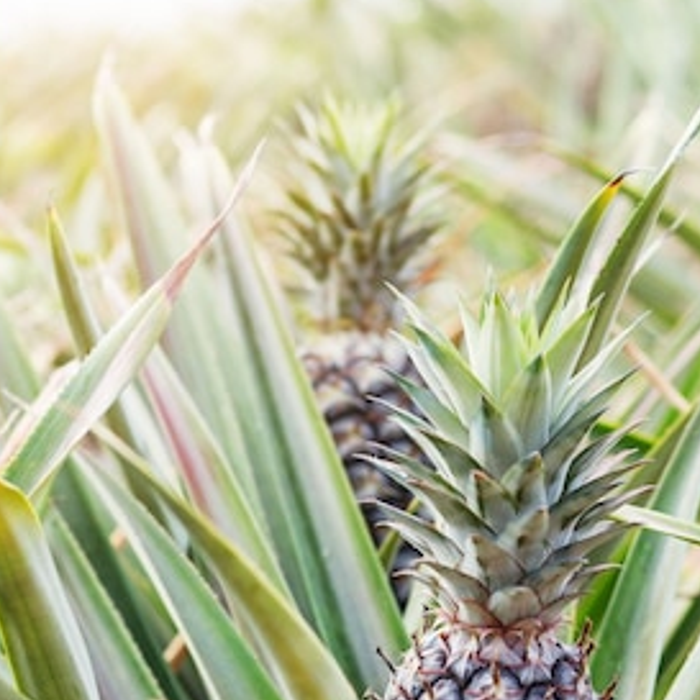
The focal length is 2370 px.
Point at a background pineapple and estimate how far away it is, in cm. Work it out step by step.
Pixel: (360, 278)
Endpoints: (355, 108), (401, 596)
Size in the image = √((401 − 355)² + (596 − 108)²) = 490 px
Physical size ≈ 30.8 cm
Depth = focal length × physical size / size in the image = 2370 × 30.8 / 490 = 149.0 cm
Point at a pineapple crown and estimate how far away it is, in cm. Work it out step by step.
Pixel: (508, 462)
Endpoints: (503, 624), (516, 308)
Size in the image = √((516 − 503)² + (624 − 308)²) = 316 px
Physical size ≈ 13.6 cm
Depth = focal length × physical size / size in the image = 2370 × 13.6 / 316 = 102.0 cm
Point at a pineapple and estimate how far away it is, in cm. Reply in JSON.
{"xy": [501, 632], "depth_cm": 105.0}
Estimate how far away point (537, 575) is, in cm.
103.2
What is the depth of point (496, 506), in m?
1.018
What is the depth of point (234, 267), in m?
1.374
